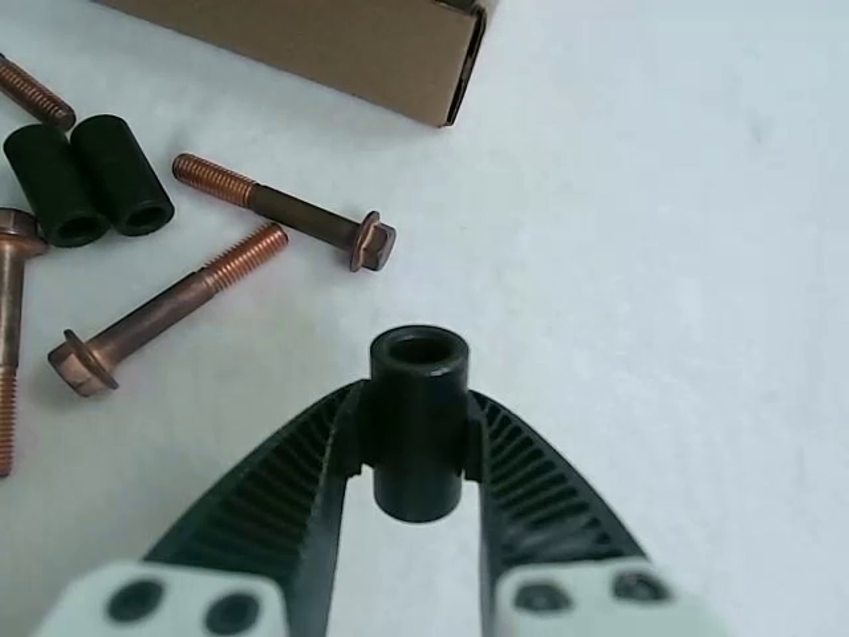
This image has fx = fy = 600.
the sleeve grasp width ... 0.02m
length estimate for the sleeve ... 0.04m
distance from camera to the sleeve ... 0.12m
